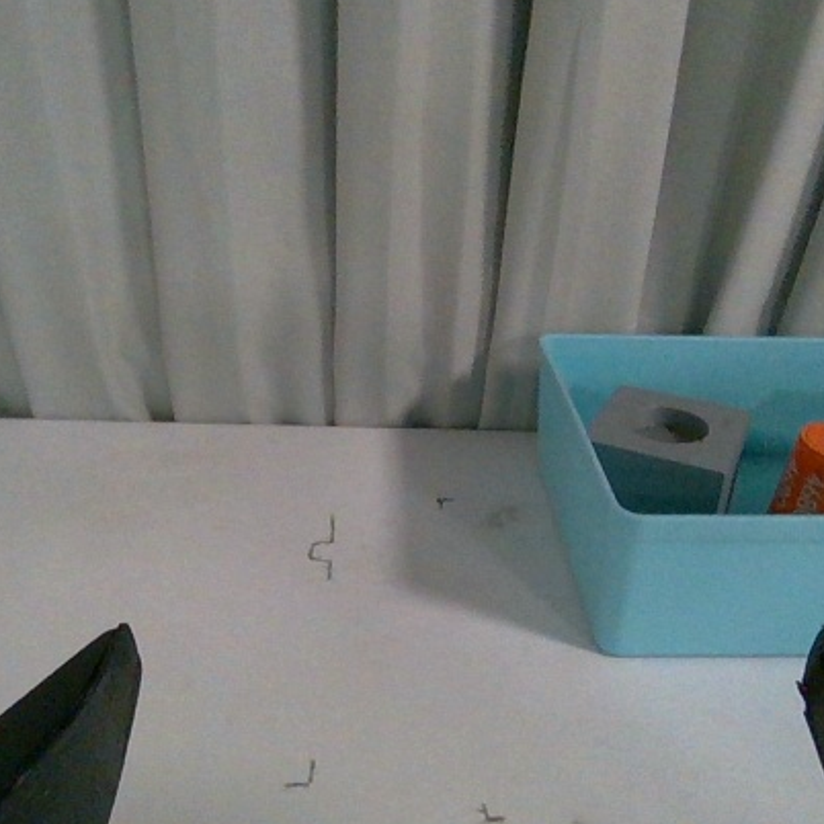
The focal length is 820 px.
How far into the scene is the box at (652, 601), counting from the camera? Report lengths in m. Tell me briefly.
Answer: About 0.432 m from the camera.
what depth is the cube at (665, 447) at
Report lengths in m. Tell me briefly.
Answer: Estimated at 0.494 m.
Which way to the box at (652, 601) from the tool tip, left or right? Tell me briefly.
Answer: right
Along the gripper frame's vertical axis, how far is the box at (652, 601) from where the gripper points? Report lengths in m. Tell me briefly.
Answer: You'd move 0.209 m down.
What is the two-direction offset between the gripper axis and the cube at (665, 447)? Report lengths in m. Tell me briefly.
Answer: You'd move 0.164 m to the right and 0.169 m down.
